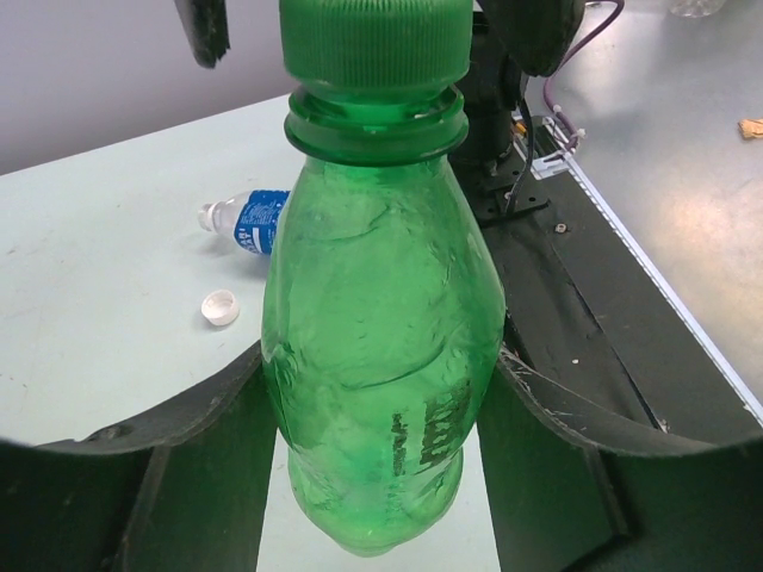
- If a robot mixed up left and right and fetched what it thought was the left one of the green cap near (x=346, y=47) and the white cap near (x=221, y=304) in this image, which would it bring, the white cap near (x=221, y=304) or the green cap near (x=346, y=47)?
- The green cap.
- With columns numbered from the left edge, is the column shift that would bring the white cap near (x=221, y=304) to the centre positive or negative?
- Positive.
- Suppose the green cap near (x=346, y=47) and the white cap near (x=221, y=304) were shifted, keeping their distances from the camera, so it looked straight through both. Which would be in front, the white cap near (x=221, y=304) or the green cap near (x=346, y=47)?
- The green cap.
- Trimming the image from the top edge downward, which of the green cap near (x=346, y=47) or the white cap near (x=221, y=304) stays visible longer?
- The white cap.
